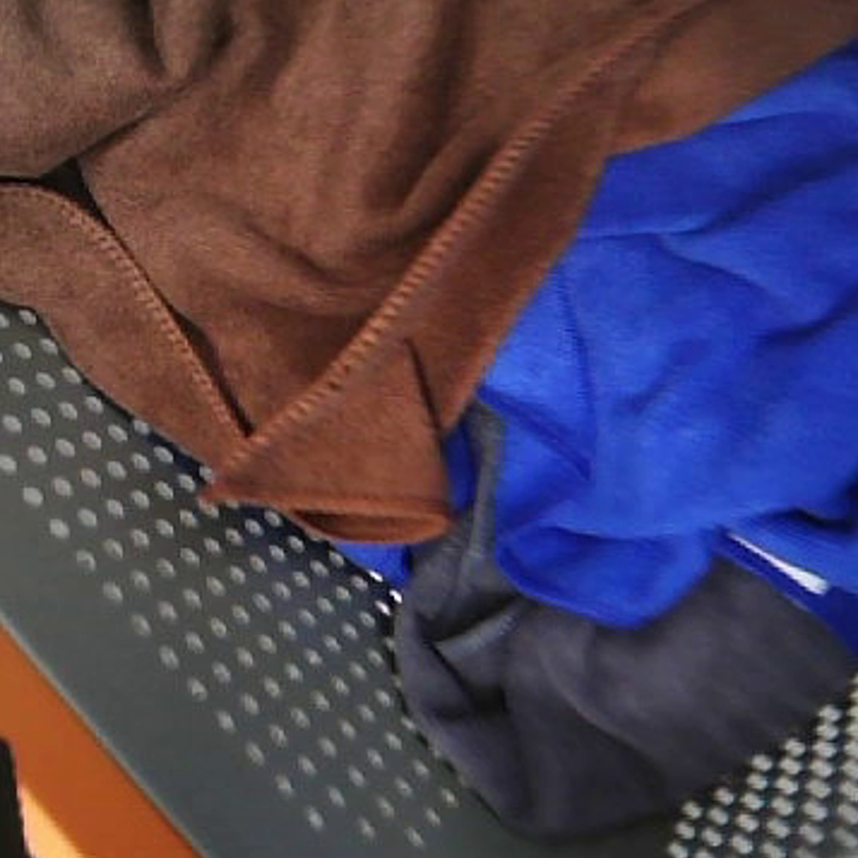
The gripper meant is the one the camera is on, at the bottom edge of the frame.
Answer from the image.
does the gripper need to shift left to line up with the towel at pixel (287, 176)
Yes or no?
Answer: Yes.
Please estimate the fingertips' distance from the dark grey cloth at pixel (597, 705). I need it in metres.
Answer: 0.202m.
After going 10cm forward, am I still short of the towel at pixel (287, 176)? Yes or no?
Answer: Yes.
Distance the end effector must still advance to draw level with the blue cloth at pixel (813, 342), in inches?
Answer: 6.6in.
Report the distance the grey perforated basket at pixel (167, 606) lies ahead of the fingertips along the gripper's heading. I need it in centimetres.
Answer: 16.8cm.
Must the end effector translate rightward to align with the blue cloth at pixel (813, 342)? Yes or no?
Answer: Yes.
